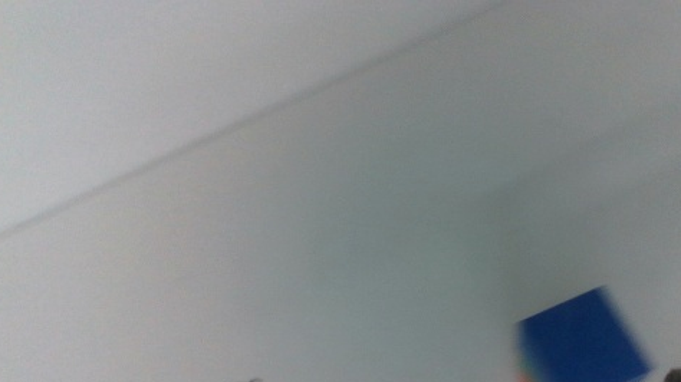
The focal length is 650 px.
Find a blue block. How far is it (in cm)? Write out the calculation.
Position in the image: (585, 359)
Edge pixels: (535, 377), (626, 331)
Apparent size = sqrt((626 - 535)^2 + (377 - 331)^2) = 102 px
Physical size: about 5.1 cm
Depth = focal length * physical size / apparent size = 650 * 5.1 / 102 = 32.5 cm
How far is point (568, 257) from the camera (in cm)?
51.0
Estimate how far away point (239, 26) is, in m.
0.485
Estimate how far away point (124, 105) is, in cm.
49.8
